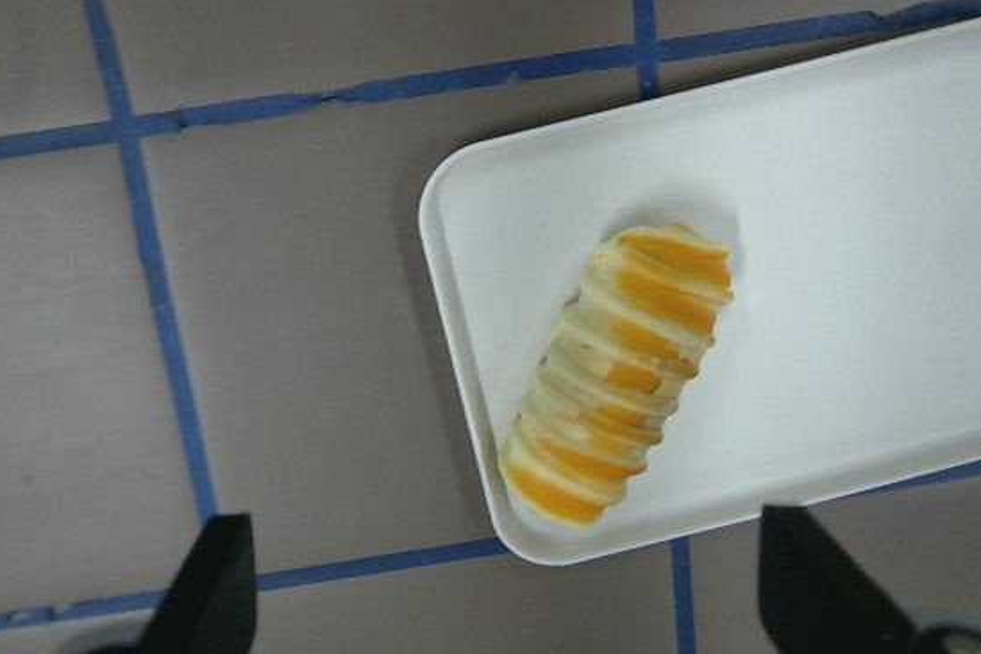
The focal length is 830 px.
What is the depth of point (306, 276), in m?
0.387
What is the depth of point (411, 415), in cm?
40.7
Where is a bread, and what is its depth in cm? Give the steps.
Pixel: (633, 336)
Opposite edges: (541, 513), (689, 227)
Apparent span = sqrt((689 - 541)^2 + (513 - 227)^2) = 322 px
Physical span ≈ 14.5 cm
Depth = focal length * physical span / apparent span = 830 * 14.5 / 322 = 37.4 cm
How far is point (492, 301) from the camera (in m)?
0.393
